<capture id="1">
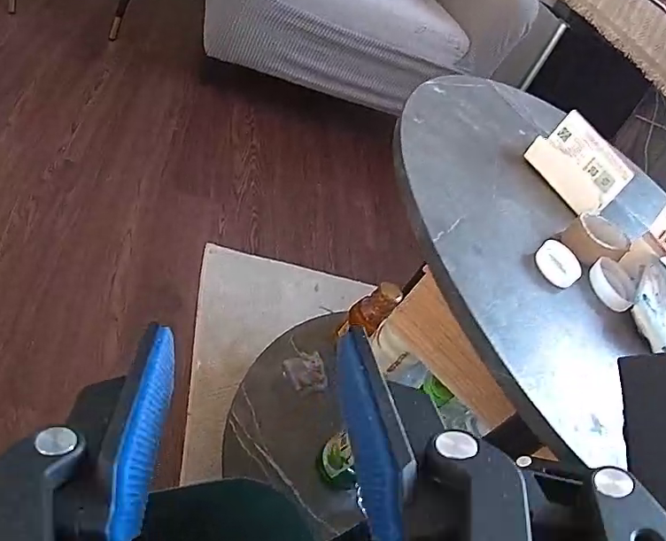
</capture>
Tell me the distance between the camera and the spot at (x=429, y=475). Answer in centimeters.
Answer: 8.4
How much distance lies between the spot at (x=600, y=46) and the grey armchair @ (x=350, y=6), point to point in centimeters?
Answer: 98.7
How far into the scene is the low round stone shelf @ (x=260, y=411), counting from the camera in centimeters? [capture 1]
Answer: 61.6
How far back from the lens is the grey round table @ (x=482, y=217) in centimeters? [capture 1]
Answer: 32.8
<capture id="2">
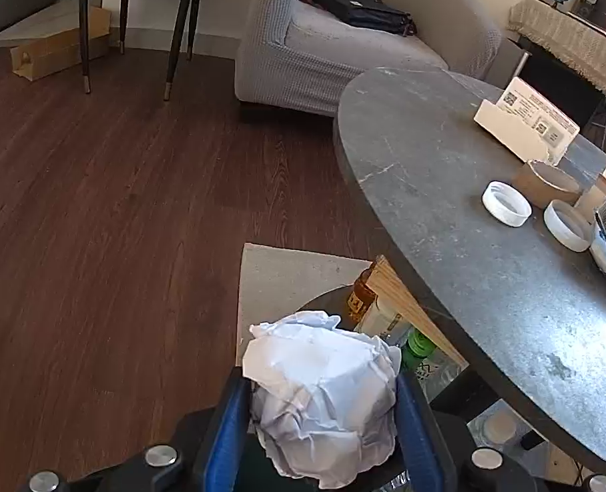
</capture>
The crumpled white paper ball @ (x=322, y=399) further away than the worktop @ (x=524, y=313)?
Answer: Nope.
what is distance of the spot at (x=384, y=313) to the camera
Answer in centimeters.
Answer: 52.2
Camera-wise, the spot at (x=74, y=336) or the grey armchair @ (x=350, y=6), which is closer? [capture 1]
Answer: spot at (x=74, y=336)
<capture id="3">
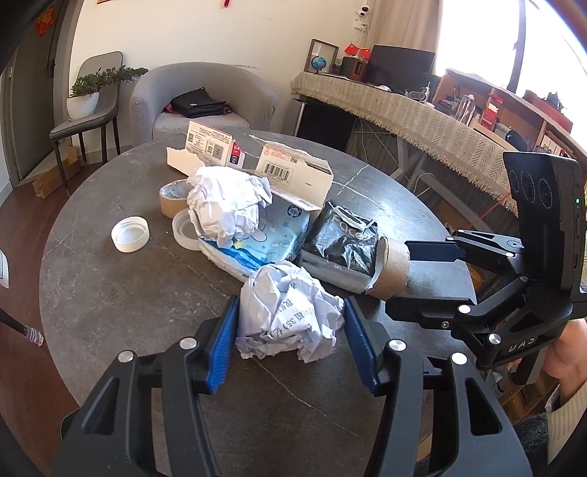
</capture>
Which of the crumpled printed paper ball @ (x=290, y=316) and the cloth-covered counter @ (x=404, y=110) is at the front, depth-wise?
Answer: crumpled printed paper ball
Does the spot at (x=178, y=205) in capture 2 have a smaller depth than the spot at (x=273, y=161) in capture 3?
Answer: Nope.
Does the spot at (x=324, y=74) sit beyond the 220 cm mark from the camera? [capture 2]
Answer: Nope.
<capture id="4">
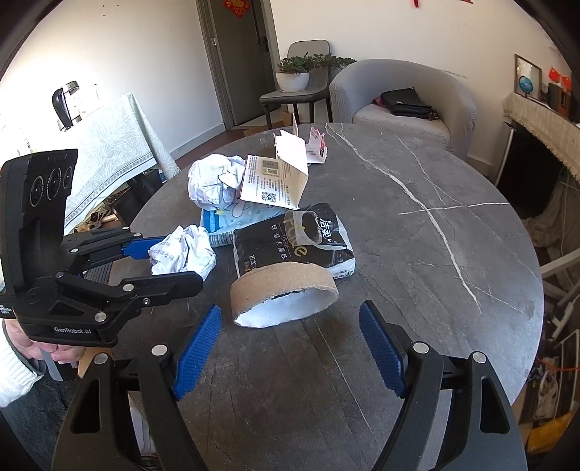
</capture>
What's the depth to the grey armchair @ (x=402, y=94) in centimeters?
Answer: 95.7
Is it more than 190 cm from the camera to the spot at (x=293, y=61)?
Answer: Nope.
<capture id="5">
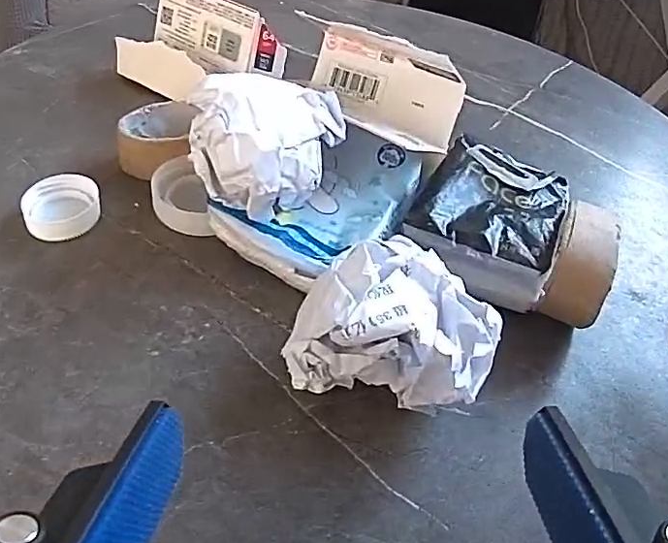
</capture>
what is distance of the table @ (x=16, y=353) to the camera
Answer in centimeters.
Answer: 16.6
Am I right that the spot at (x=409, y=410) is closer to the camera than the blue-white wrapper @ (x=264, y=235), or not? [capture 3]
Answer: Yep.
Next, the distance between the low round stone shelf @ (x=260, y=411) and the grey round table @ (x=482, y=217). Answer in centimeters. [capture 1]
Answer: 38.8
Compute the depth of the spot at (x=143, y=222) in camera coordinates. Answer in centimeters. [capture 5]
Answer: 21.9
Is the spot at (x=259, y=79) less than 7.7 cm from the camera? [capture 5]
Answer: Nope.
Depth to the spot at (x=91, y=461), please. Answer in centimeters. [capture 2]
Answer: 49.5
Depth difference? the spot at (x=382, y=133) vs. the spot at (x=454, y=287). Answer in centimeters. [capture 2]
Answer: 8.6
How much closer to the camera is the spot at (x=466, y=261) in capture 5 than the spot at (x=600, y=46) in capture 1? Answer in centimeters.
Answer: 133.5
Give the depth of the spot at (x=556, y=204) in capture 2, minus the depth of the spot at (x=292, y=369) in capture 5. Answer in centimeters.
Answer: 7.9
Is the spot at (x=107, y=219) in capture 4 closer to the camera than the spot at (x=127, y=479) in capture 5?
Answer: Nope.
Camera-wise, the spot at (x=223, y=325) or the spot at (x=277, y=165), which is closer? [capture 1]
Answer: spot at (x=223, y=325)
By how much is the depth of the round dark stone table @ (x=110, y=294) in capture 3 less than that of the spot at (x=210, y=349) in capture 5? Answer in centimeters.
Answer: 7.2
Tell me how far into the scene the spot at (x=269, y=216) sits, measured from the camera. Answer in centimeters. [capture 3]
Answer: 16.6
